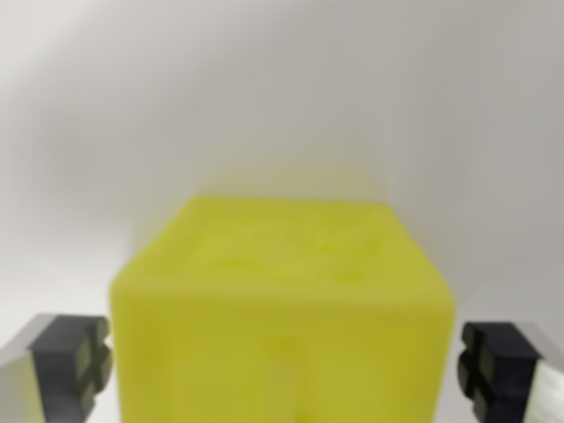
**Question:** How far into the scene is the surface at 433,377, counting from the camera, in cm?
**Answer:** 8 centimetres

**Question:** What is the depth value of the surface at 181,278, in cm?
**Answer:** 7 centimetres

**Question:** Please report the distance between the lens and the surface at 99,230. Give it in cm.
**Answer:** 12 centimetres

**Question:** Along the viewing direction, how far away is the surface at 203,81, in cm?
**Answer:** 11 centimetres

